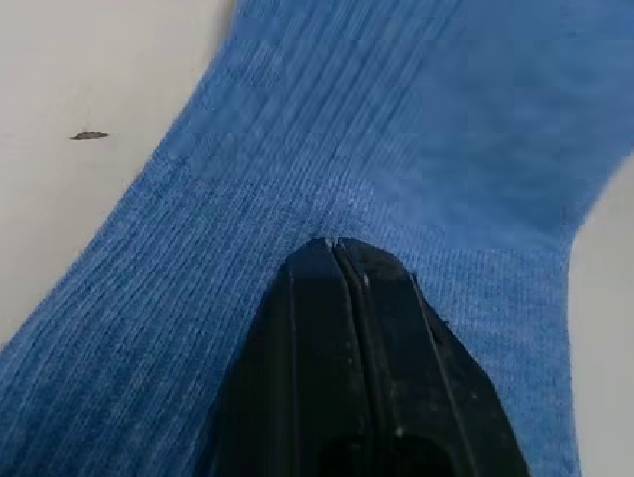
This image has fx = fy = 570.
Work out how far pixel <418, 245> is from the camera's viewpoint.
Looks like 10.4 cm.
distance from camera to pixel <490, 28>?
Pixel <490, 28> sits about 11.3 cm away.
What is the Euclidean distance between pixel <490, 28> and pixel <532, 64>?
Around 1.1 cm, point to point.
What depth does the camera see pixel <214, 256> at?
Approximately 9.0 cm.
